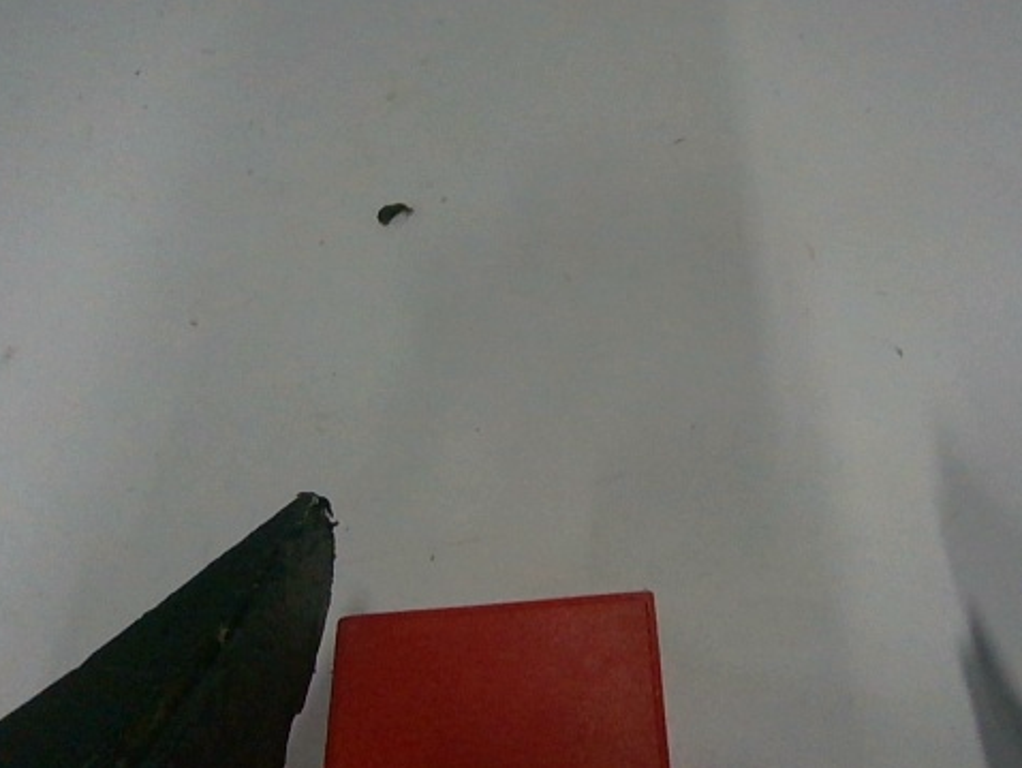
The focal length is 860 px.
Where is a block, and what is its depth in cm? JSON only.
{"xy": [497, 715], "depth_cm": 8.6}
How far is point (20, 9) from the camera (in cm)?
20.5
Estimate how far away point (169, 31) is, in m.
0.198
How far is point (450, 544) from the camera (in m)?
0.130
